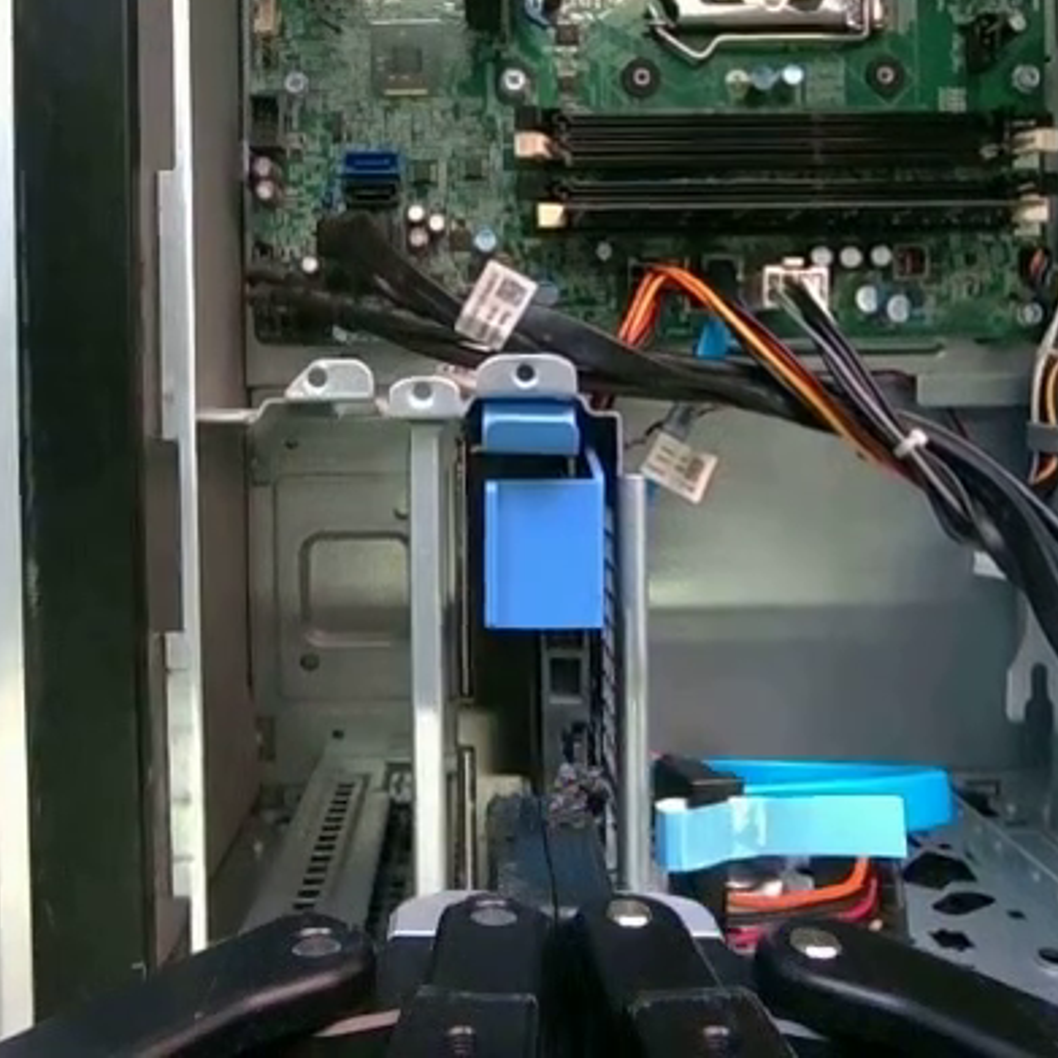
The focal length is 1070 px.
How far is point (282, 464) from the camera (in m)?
0.340
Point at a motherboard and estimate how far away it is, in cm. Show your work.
Pixel: (599, 17)
Edges: (250, 50), (1045, 50)
Apparent span = 1045 - 250 = 795 px
True span ≈ 24.3 cm
Distance = focal length × true span / apparent span = 1070 × 24.3 / 795 = 32.7 cm
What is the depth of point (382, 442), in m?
0.339
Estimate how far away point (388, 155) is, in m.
0.317
